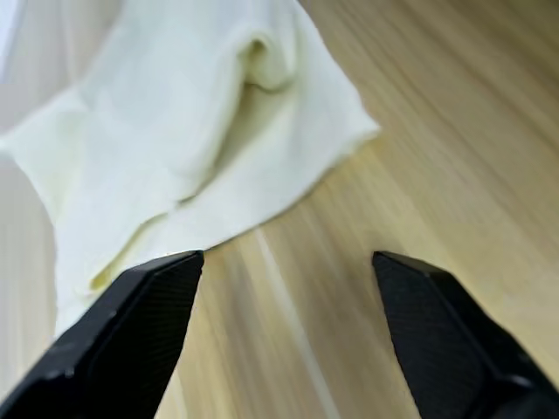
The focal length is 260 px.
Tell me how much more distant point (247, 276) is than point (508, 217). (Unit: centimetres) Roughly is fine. around 4 cm
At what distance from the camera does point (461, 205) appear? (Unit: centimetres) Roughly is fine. around 10 cm
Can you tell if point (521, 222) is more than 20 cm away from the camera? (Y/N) N
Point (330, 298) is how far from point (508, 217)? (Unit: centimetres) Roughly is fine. around 7 cm
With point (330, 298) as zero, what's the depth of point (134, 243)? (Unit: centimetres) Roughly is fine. around 6 cm
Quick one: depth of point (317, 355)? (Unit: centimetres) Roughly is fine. around 11 cm
